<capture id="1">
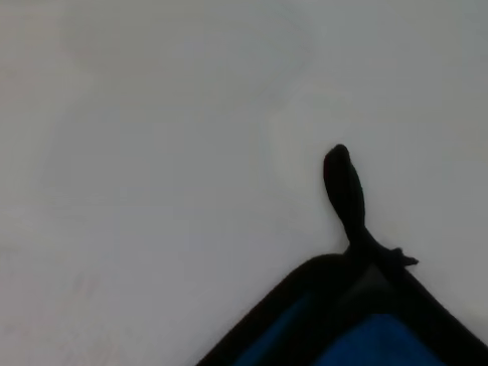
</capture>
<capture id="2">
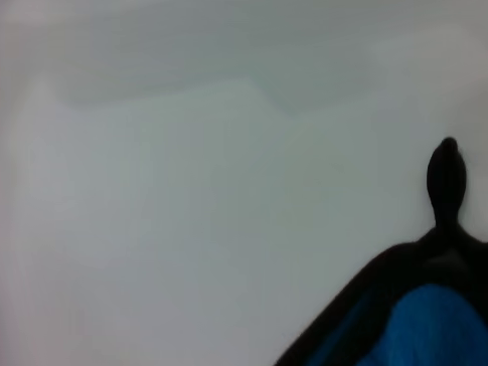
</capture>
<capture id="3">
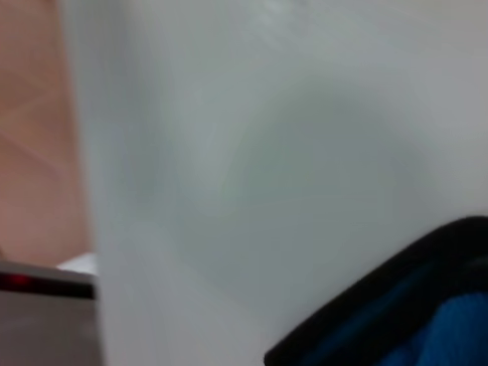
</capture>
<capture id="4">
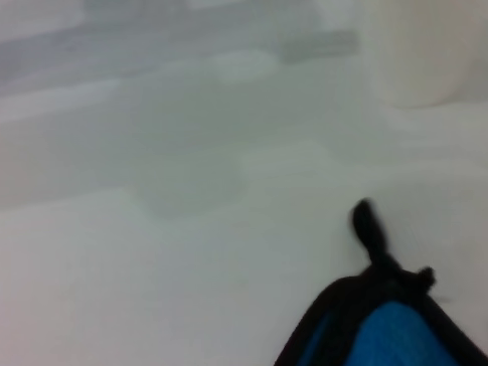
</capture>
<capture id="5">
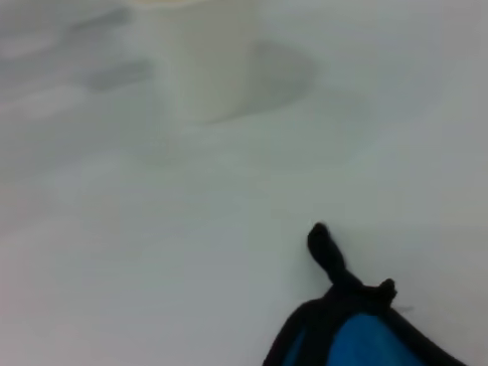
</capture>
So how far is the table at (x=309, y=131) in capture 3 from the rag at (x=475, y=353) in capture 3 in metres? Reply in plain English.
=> Roughly 0.101m in a straight line.
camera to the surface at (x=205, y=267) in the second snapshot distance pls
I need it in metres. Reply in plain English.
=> I'd estimate 0.253m.
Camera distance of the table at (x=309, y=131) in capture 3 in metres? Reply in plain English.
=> It's about 0.243m away.
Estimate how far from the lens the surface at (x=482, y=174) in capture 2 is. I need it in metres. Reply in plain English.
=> Maybe 0.243m.
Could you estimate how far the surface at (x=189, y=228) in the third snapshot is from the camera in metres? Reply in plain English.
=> 0.260m.
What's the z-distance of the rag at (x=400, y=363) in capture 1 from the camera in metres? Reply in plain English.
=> It's about 0.215m away.
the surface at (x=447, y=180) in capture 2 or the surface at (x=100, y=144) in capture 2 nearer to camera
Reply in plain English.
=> I'd say the surface at (x=447, y=180) in capture 2.
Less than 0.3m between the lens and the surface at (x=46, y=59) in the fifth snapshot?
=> Nope.
